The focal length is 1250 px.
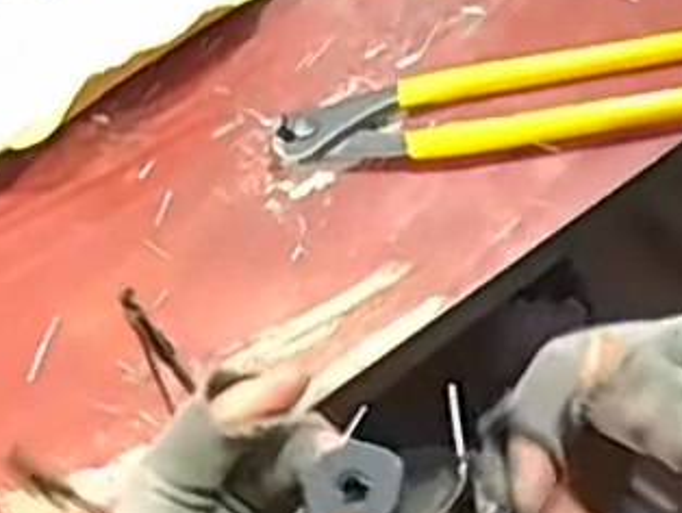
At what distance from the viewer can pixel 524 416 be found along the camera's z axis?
32.1cm

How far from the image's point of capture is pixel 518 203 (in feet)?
1.722

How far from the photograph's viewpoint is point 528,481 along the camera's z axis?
0.323 meters

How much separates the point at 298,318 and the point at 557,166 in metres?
0.126

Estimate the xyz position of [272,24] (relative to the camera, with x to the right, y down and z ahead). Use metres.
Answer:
(-0.032, -0.108, 0.583)

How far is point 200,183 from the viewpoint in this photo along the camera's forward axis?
544 millimetres

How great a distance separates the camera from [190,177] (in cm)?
54.6

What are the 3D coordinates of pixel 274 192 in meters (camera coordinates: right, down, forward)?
(-0.028, -0.028, 0.537)

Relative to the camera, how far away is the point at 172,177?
21.58 inches

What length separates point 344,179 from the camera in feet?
1.756

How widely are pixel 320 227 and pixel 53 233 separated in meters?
0.114

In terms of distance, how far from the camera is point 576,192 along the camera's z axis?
0.520 m

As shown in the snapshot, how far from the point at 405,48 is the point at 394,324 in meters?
0.136

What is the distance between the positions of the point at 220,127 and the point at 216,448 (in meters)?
0.270

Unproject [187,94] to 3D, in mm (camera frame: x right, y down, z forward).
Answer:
(-69, -73, 569)

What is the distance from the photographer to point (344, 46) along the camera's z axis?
0.566 metres

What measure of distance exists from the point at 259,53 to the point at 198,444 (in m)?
0.302

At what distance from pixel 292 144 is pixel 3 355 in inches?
5.64
